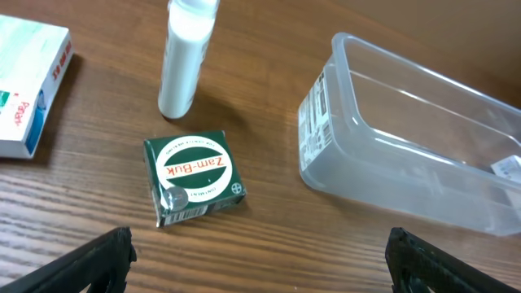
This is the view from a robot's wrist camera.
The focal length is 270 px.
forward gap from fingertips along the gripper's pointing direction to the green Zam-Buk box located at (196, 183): 8.6 centimetres
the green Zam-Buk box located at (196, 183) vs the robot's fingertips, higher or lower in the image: higher
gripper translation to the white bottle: 4.6 centimetres left, then 7.6 centimetres up, then 12.8 centimetres forward
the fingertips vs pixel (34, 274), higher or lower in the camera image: higher
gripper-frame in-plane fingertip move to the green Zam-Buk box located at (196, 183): 4.5 centimetres left, then 3.4 centimetres down
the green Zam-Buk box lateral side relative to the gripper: left
